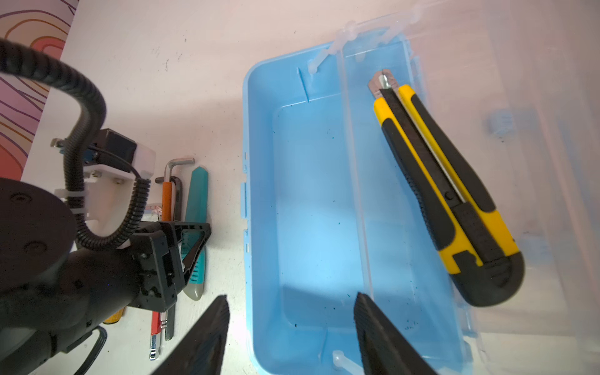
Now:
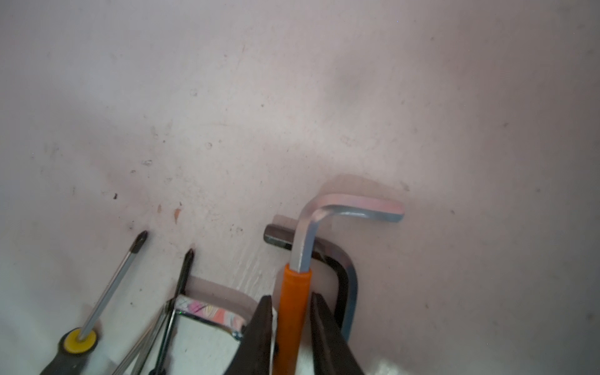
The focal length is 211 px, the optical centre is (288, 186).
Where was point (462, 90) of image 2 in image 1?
[203, 126]
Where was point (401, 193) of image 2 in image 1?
[194, 156]
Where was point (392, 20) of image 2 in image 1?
[187, 114]
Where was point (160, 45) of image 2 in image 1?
[126, 135]
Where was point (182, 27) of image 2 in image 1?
[133, 128]
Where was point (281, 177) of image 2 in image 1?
[164, 163]
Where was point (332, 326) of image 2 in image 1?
on the gripper
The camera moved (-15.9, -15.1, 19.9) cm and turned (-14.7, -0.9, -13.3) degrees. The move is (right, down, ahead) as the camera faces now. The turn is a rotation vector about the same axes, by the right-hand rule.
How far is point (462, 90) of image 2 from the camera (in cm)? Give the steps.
In image 1: (203, 126)
Lens distortion: small
With the camera's turn undone = (203, 126) rotated by (14.7, 0.9, 13.3) degrees = (221, 41)
Disparity in x = 221 − 462 = -241 px
Pixels from centre = 221 − 288 = -67 px
Depth = (focal length × move right − pixels from centre × move ahead) / disparity = (211 × (-15.9) − (-67) × 19.9) / (-241) = (-3354.9 − (-1333.3)) / (-241) = -2021.6 / (-241) = 8.4 cm
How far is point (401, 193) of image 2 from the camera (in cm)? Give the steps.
In image 1: (194, 156)
Lens distortion: small
With the camera's turn undone = (194, 156) rotated by (14.7, 0.9, 13.3) degrees = (207, 75)
Disparity in x = 207 − 401 = -194 px
Pixels from centre = 207 − 288 = -81 px
Depth = (focal length × move right − pixels from centre × move ahead) / disparity = (211 × (-15.9) − (-81) × 19.9) / (-194) = (-3354.9 − (-1611.9)) / (-194) = -1743 / (-194) = 9.0 cm
